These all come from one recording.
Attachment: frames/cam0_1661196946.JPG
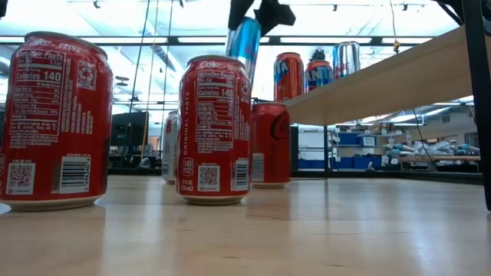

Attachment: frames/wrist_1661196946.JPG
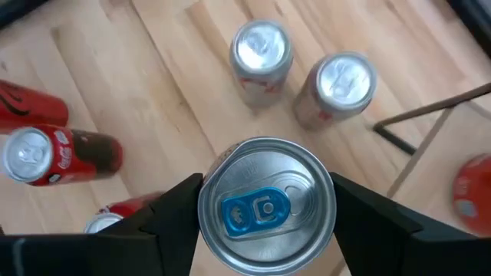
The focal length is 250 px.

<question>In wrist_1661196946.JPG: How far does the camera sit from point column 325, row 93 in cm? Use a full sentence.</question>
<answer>The distance from the camera to point column 325, row 93 comes out to 22.8 cm.</answer>
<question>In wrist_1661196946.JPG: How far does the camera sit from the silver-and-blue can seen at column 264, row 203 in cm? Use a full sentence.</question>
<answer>The camera sees the silver-and-blue can seen at column 264, row 203 at a depth of 9.2 cm.</answer>
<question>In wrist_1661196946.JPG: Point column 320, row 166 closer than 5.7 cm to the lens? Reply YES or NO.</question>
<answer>NO</answer>
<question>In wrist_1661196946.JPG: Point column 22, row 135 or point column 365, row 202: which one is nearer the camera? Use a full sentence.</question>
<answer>Between point column 22, row 135 and point column 365, row 202, the one closer to the camera is point column 365, row 202.</answer>
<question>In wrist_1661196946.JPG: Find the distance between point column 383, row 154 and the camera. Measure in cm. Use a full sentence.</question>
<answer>Along the camera's viewing axis, point column 383, row 154 is 33.5 cm out.</answer>
